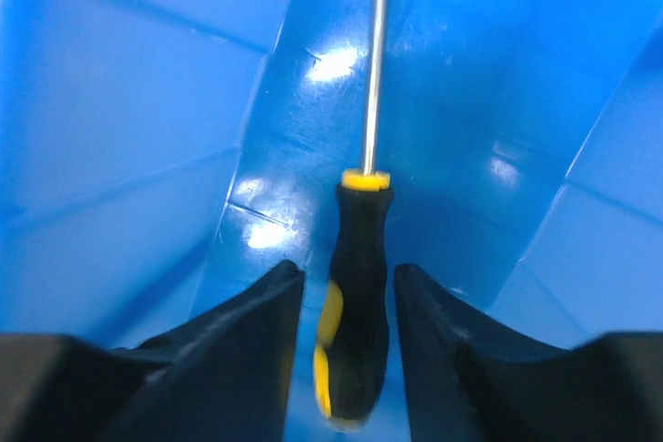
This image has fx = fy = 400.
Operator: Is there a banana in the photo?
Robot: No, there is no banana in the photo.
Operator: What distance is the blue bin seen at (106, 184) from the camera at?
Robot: The range from the camera to the blue bin seen at (106, 184) is 8.2cm.
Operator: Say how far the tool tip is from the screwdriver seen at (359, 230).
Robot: The gap between the jaw tips and the screwdriver seen at (359, 230) is about 2.1cm.
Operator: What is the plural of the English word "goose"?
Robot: The plural of "goose" is "geese".
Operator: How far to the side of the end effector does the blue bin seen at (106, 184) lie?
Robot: Seen from the wrist camera, the blue bin seen at (106, 184) is offset from the fingertips by 4.9cm to the left.
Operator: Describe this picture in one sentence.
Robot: A screwdriver with a black and yellow handle lies on a shiny blue surface, between two dark gripper fingers.
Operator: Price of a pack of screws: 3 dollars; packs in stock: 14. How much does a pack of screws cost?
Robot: A pack of screws costs 3 dollars.
